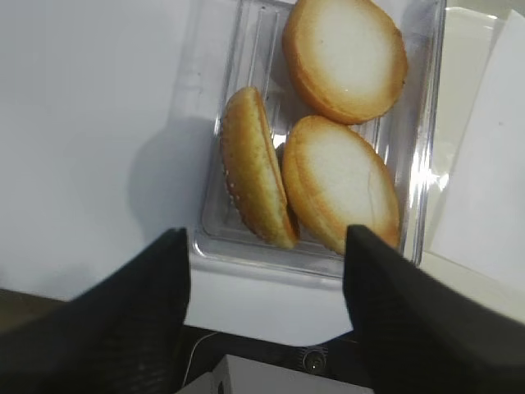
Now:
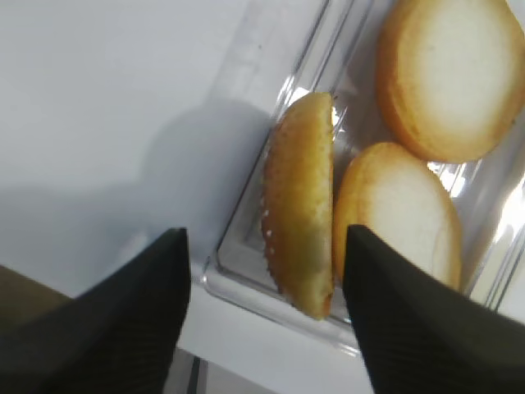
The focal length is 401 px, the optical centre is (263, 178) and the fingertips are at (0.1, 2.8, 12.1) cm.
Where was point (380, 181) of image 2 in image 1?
[310, 141]
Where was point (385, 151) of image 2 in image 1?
[310, 121]
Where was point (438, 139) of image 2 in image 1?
[346, 104]
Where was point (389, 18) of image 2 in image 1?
[285, 29]
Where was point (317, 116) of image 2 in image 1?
[245, 97]
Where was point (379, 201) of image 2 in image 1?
[312, 155]
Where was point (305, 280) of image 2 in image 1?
[272, 220]
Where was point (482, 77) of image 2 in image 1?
[368, 54]
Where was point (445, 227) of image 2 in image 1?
[374, 170]
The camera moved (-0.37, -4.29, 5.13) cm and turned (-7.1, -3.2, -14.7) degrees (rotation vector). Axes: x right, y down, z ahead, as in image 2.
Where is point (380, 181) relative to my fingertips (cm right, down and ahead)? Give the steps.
Match in image 1: (310, 141)
Lens distortion: small
Corrected for the turn = (310, 141) rotated by (7.1, 3.2, 14.7) degrees = (348, 107)
Shift in y = 107 - 181 = -74 px
Pixels from centre = 107 - 178 = -71 px
Depth = (focal length * move down - pixels from centre * move ahead) / shift = (401 * (-4.29) - (-71) * 5.13) / (-74) = (-1720.29 - (-364.23)) / (-74) = -1356.06 / (-74) = 18.3 cm
Right of the camera = (x - centre x) * depth / focal length = (380 - 263) * 18.3 / 401 = 5.3 cm
Down from the camera = (y - centre y) * depth / focal length = (181 - 178) * 18.3 / 401 = 0.1 cm
Offset = (right, down, depth) - fingertips = (5.3, 0.1, 18.3) - (0.1, 2.8, 12.1) = (5.2, -2.7, 6.2) cm
Is that point where the fingertips would close? no
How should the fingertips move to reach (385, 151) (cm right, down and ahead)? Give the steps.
Match in image 1: (310, 121)
Lens distortion: small
Corrected for the turn = (310, 121) rotated by (7.1, 3.2, 14.7) degrees = (354, 86)
Shift in y = 86 - 151 = -65 px
Pixels from centre = 86 - 178 = -92 px
Depth = (focal length * move down - pixels from centre * move ahead) / shift = (401 * (-4.29) - (-92) * 5.13) / (-65) = (-1720.29 - (-471.96)) / (-65) = -1248.33 / (-65) = 19.2 cm
Right of the camera = (x - centre x) * depth / focal length = (385 - 263) * 19.2 / 401 = 5.8 cm
Down from the camera = (y - centre y) * depth / focal length = (151 - 178) * 19.2 / 401 = -1.3 cm
Offset = (right, down, depth) - fingertips = (5.8, -1.3, 19.2) - (0.1, 2.8, 12.1) = (5.7, -4.1, 7.1) cm
Is that point where the fingertips would close? no
